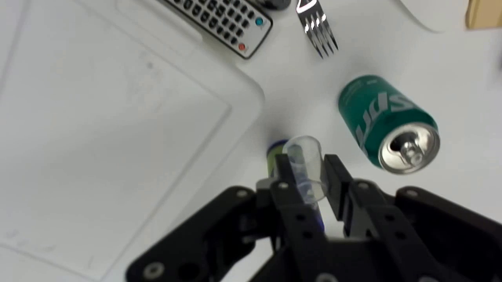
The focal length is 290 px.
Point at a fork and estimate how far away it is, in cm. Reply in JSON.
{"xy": [318, 35], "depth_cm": 31.2}
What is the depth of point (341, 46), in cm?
32.1
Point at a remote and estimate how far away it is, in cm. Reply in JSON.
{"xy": [230, 18], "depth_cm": 28.8}
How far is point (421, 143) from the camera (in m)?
0.251
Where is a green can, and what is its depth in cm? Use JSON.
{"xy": [393, 127], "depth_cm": 24.5}
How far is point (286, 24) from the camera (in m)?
0.308
